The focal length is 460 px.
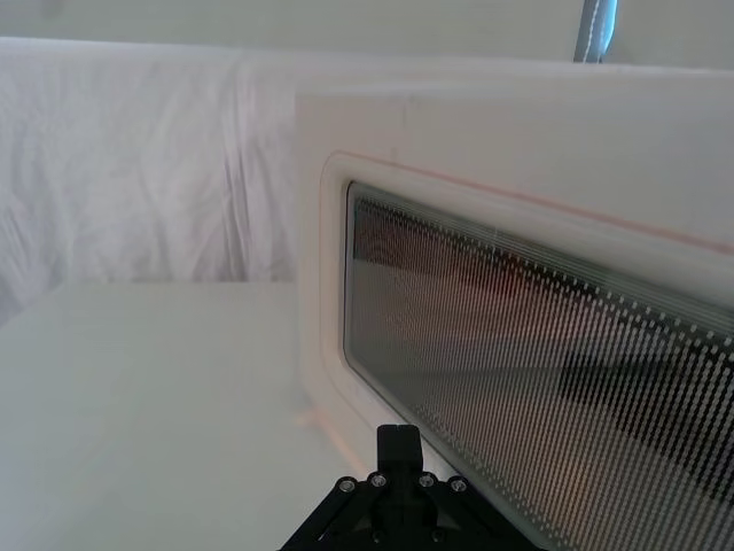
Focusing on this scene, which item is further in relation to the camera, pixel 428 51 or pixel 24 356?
pixel 428 51

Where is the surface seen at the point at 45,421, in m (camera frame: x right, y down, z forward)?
(-0.259, 0.116, 0.359)

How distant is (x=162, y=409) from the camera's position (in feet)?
1.243

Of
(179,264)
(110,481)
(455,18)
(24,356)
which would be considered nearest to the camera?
(110,481)

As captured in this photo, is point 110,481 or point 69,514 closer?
point 69,514

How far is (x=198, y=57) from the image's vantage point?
1.958ft

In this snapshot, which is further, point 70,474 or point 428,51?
point 428,51

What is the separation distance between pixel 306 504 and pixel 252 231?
0.459 metres

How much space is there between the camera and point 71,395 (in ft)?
1.279

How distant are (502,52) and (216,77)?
547 millimetres

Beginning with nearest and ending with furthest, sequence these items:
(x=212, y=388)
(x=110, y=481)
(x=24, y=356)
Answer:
(x=110, y=481) → (x=212, y=388) → (x=24, y=356)

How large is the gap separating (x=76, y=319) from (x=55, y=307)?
48 mm

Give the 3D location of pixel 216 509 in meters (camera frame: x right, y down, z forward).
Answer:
(-0.099, 0.150, 0.290)

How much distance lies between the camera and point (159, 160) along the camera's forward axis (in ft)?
2.067

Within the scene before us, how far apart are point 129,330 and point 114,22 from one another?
1.916 ft

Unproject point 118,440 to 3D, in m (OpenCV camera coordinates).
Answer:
(-0.192, 0.125, 0.344)

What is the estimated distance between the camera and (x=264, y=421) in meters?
0.368

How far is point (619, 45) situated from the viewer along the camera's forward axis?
2.870 ft

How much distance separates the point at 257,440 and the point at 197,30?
0.736 meters

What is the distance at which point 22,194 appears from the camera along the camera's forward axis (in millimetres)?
626

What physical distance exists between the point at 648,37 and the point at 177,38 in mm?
880

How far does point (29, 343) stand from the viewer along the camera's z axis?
459mm

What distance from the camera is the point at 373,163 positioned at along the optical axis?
236 mm
